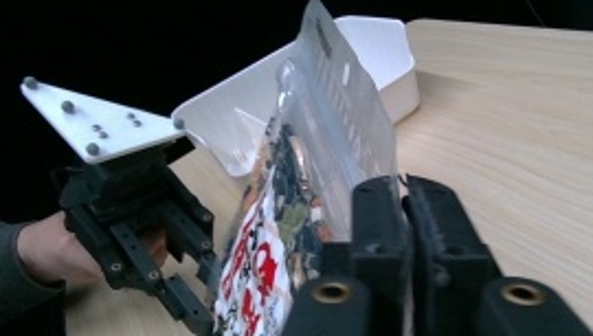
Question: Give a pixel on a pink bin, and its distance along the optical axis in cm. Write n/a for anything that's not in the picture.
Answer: n/a

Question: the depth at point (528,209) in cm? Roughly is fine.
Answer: 32

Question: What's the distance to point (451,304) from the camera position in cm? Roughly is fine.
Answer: 7

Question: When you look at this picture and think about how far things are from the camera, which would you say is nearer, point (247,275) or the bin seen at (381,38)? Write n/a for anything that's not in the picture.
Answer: point (247,275)

